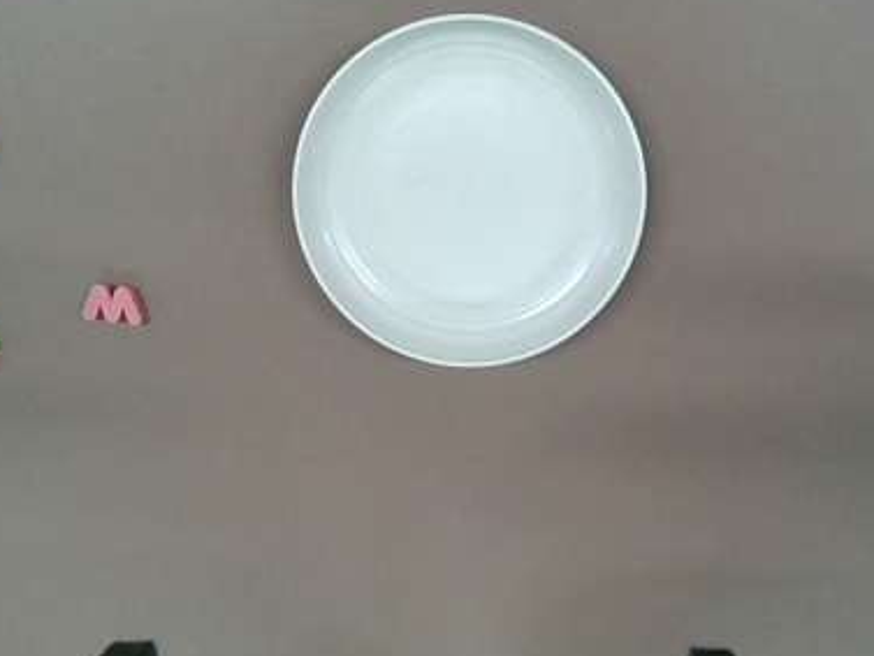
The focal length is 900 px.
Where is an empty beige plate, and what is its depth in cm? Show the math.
Position in the image: (469, 188)
Opposite edges: (293, 191), (645, 191)
Span in the image = 645 - 293 = 352 px
Real span ≈ 19.8 cm
Depth = focal length × real span / span in the image = 900 × 19.8 / 352 = 50.6 cm
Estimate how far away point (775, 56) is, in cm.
49.9
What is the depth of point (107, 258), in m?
0.542
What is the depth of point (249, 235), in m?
0.537
